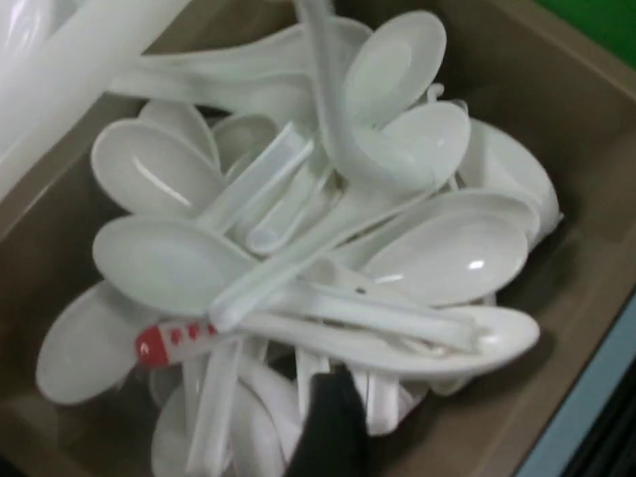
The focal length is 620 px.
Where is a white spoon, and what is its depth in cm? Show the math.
Position in the image: (396, 64)
Edge pixels: (365, 44), (425, 89)
Apparent size = sqrt((425 - 365)^2 + (89 - 44)^2) = 75 px
Real size ≈ 3.5 cm
Distance from the camera = focal length * real size / apparent size = 620 * 3.5 / 75 = 28.9 cm
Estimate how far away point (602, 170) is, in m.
0.300
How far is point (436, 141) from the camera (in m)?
0.278
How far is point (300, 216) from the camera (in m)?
0.260
